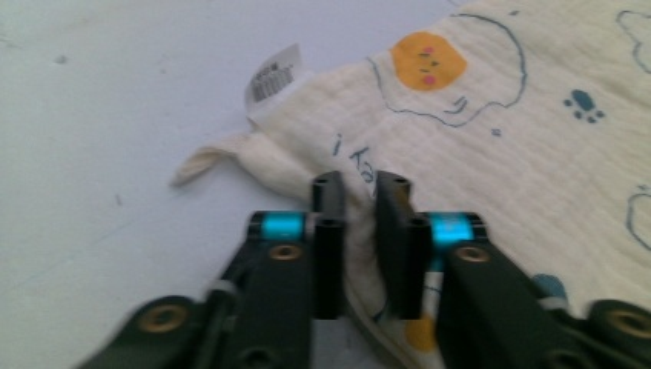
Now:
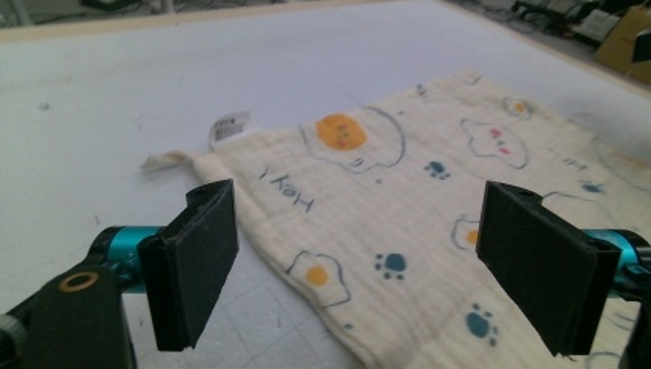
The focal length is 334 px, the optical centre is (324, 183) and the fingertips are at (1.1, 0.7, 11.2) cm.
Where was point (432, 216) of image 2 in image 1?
[589, 191]
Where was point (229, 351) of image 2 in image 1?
out of view
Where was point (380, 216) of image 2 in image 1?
[506, 198]
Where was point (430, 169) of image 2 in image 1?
[573, 105]
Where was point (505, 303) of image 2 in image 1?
out of view
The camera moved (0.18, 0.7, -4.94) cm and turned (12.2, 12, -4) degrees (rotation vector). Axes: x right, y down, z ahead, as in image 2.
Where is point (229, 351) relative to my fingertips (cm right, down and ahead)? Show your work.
Match in image 1: out of view, so can't triangulate
Depth by eye ≈ 12.1 cm
Right of the camera = (x − centre x) × depth ÷ focal length = (229 − 324) × 12.1 ÷ 334 = -3.4 cm
Down from the camera = (y − centre y) × depth ÷ focal length = (351 − 183) × 12.1 ÷ 334 = 6.1 cm
Offset = (right, down, depth) − fingertips = (-3.4, 6.1, 12.1) − (1.1, 0.7, 11.2) = (-4.5, 5.4, 0.9) cm
Between the fingers? no
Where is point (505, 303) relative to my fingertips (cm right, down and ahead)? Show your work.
Match in image 1: out of view, so can't triangulate
Depth by eye ≈ 15.5 cm
Right of the camera ≈ 8.5 cm
Down from the camera ≈ 5.7 cm
Offset = (right, down, depth) − fingertips = (8.5, 5.7, 15.5) − (1.1, 0.7, 11.2) = (7.4, 5.0, 4.3) cm
Between the fingers? no
